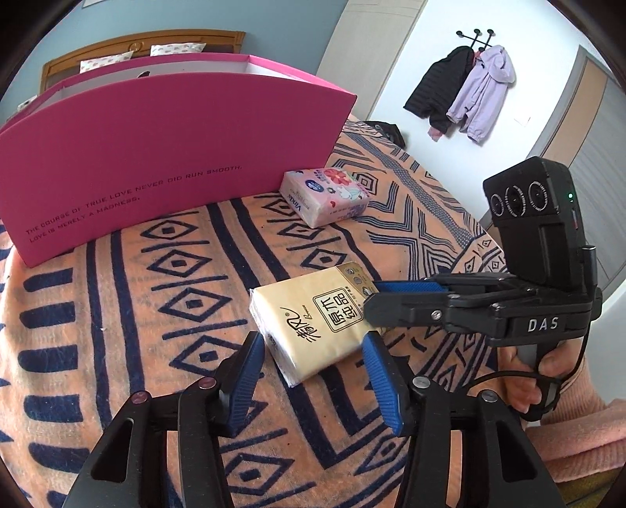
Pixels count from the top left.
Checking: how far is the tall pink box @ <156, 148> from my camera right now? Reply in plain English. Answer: 10.9 cm.
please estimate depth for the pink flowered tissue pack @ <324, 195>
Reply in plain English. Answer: About 19.1 cm.
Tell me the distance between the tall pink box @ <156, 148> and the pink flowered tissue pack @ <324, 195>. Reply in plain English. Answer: I'd say 13.4 cm.
